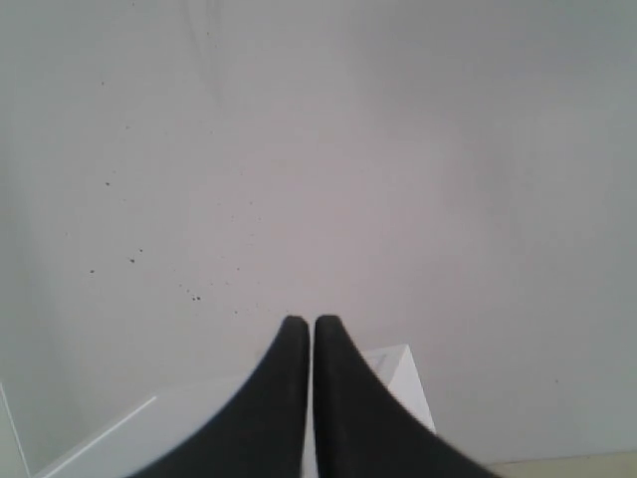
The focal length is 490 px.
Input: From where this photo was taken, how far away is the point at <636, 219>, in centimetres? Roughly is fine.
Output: 58 centimetres.
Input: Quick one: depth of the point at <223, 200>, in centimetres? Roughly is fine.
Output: 77 centimetres.
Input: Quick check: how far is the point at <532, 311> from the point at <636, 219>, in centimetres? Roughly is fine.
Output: 16 centimetres.
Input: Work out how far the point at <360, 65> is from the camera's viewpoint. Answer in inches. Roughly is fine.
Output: 26 inches.
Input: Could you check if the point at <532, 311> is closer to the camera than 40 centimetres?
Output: Nope.
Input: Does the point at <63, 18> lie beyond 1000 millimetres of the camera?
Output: Nope.
